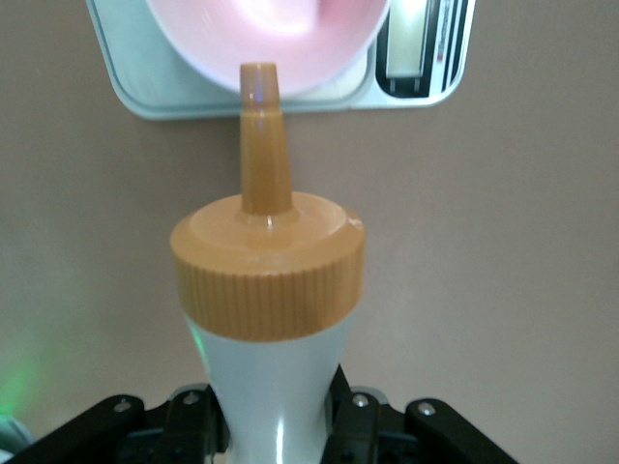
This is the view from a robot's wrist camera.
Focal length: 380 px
From where the picture was taken, the bottle seen at (276,378) is about 0.10 m away.
The distance of the bottle seen at (276,378) from the pink cup seen at (276,40) is about 0.16 m.
Of the point at (309,227) and the pink cup seen at (276,40), the camera is closer to the point at (309,227).
Comparing the point at (203,193) and the point at (132,402), the smaller distance from the camera belongs to the point at (132,402).
The camera's distance to the point at (560,266) comes out to 0.31 m.
